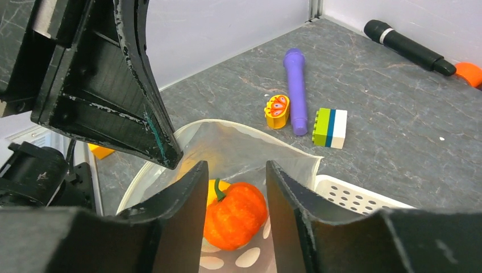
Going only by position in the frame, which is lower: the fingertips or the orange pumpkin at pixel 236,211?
The orange pumpkin at pixel 236,211.
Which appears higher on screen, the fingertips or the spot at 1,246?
The fingertips.
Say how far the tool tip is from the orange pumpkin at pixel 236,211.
134 millimeters.
